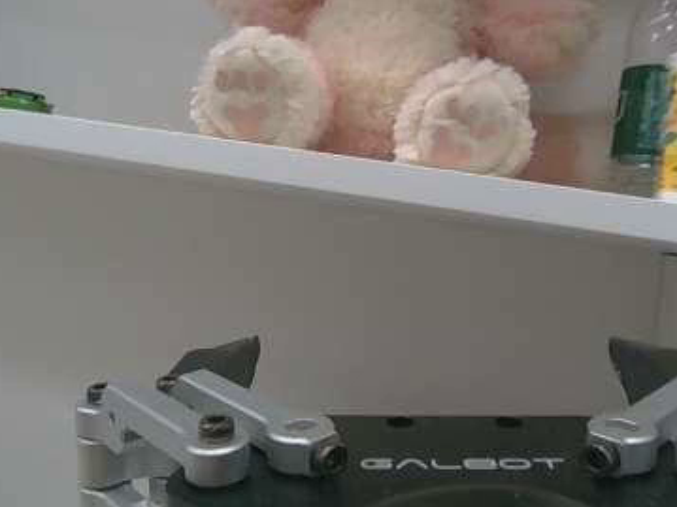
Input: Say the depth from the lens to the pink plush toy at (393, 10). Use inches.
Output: 17.6 in
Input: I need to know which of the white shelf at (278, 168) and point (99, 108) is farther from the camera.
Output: Point (99, 108)
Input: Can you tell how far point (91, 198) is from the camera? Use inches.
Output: 25.6 in
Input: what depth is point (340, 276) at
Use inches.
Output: 23.6 in
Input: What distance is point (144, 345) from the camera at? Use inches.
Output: 25.2 in
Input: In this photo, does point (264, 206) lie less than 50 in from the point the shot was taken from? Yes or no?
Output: Yes
